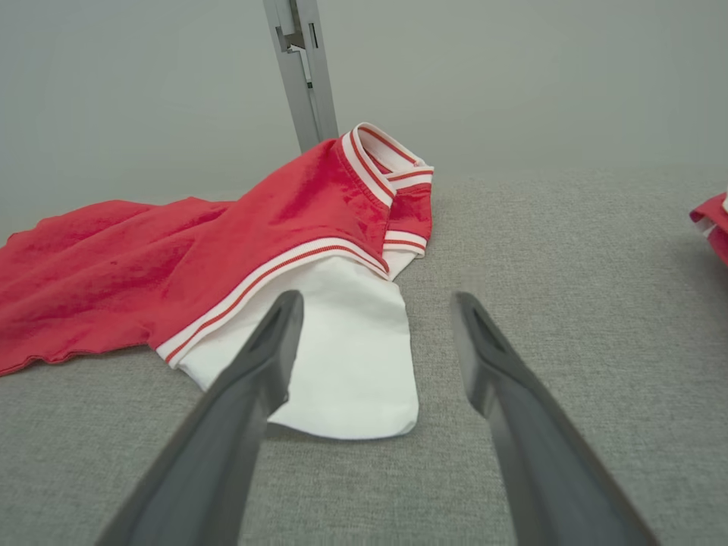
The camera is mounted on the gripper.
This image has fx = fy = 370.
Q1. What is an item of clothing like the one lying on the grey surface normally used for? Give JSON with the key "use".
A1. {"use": "being worn on the body"}

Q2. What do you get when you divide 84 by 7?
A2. 12

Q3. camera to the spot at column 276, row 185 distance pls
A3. ~27.0 cm

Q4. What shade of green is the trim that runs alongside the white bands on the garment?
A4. The trim is red, not green.

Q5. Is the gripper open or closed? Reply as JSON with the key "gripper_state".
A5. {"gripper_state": "open"}

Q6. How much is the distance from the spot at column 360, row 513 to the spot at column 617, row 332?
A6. ~15.7 cm

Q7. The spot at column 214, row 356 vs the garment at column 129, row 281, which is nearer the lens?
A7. the spot at column 214, row 356

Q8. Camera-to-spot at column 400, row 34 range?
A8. ~55.8 cm

